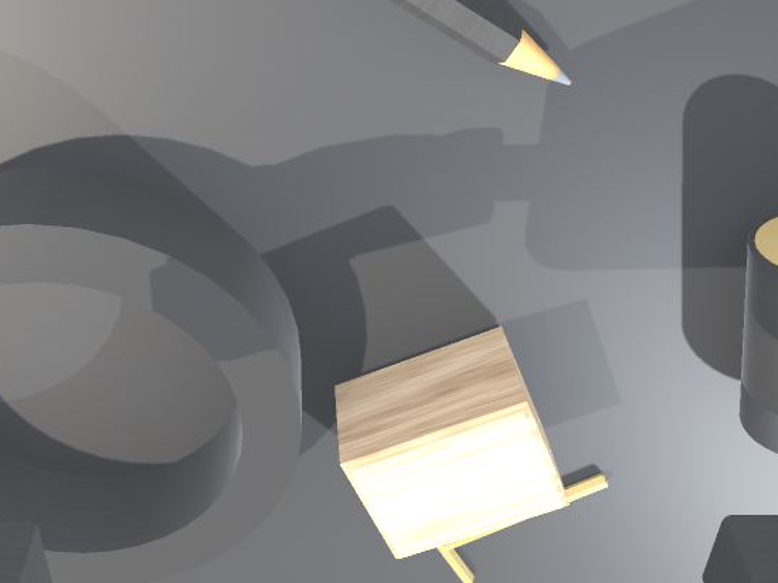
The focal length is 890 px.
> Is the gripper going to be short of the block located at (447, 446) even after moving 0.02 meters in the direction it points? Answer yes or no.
Yes.
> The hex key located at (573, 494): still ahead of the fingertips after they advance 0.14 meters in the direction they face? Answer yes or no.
No.
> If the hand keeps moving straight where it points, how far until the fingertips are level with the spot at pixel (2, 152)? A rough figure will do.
The gripper's remaining advance to be level with the spot at pixel (2, 152) is 0.07 meters.
